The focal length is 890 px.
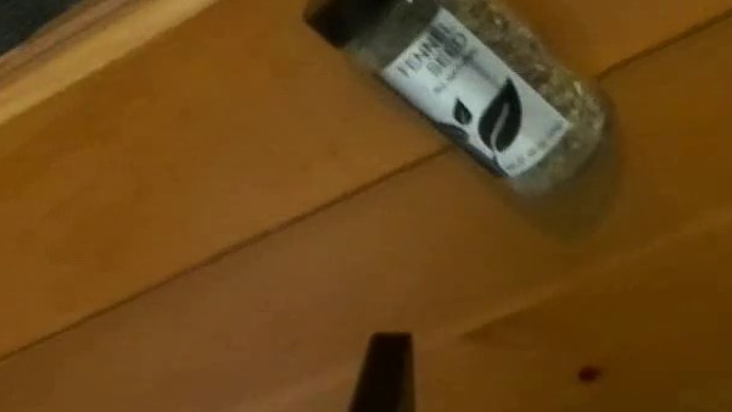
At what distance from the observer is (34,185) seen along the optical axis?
13.56 inches

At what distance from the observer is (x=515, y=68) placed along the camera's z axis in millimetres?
248

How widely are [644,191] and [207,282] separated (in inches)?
6.85

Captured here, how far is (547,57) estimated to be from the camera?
0.26 m

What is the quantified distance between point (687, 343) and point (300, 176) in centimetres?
17.4

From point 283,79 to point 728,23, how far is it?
0.490 ft

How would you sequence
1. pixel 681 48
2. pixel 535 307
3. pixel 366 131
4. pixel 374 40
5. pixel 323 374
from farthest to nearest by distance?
pixel 323 374
pixel 535 307
pixel 366 131
pixel 681 48
pixel 374 40

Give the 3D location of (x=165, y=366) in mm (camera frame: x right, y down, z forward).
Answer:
(-84, 69, 392)

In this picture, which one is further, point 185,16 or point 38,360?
point 38,360

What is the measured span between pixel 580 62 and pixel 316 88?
0.295ft

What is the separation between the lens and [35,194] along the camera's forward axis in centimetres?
34.6

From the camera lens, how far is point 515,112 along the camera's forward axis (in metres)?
0.25

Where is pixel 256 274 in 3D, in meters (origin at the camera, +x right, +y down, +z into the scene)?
(-0.042, 0.027, 0.361)

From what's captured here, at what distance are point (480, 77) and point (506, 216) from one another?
0.10 m

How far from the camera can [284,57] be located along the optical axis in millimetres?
306

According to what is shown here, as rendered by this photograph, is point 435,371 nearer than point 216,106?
No

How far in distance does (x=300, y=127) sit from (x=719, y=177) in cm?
15.2

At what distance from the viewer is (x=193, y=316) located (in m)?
0.38

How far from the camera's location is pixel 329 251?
350 millimetres

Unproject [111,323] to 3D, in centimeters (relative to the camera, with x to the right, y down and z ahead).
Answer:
(-10.2, 4.9, 38.1)

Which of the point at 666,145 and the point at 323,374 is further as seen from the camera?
the point at 323,374

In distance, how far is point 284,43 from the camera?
30.3 centimetres

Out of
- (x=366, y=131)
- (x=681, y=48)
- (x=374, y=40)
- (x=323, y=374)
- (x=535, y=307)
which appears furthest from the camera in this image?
(x=323, y=374)
